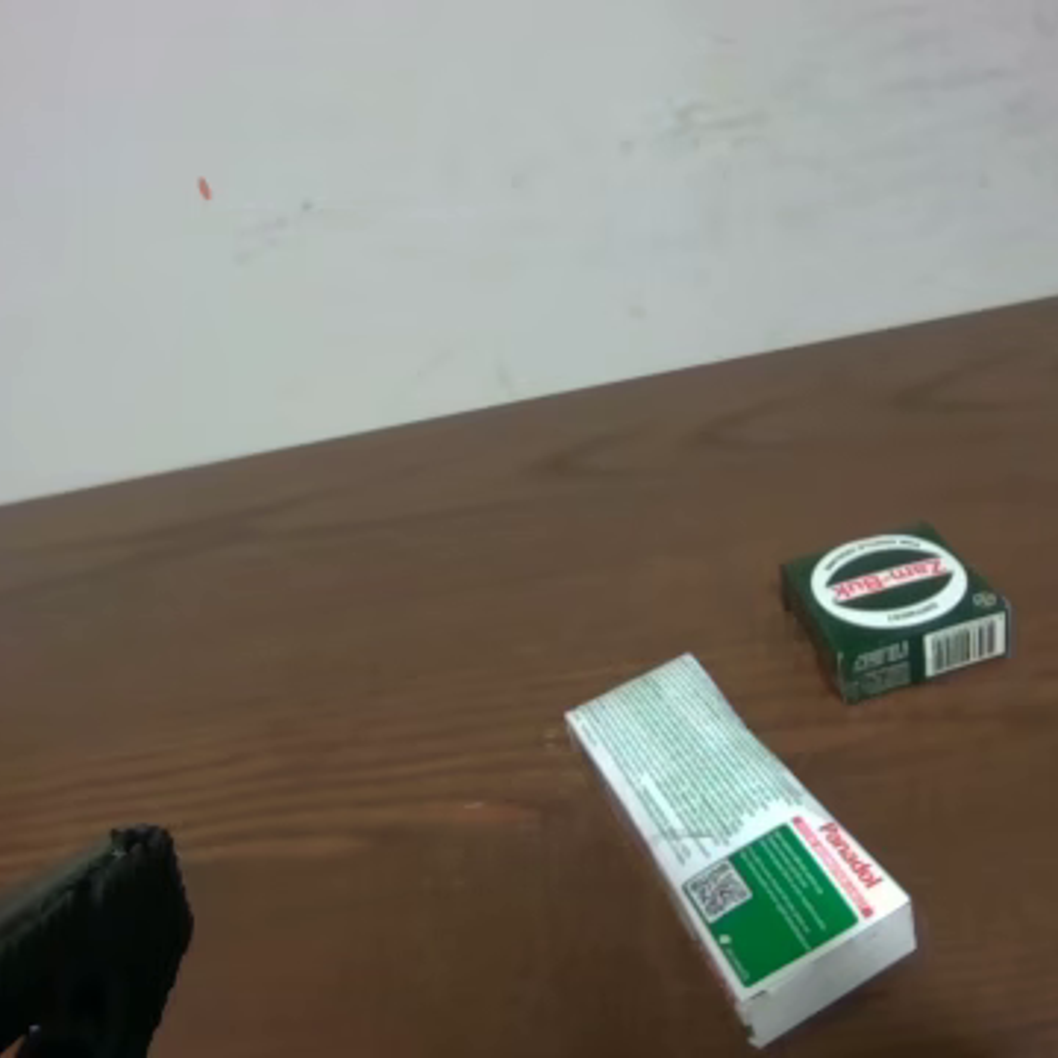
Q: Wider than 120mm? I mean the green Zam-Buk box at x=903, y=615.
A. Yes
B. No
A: B.
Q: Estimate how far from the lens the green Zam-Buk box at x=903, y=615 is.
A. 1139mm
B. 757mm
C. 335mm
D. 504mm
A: C.
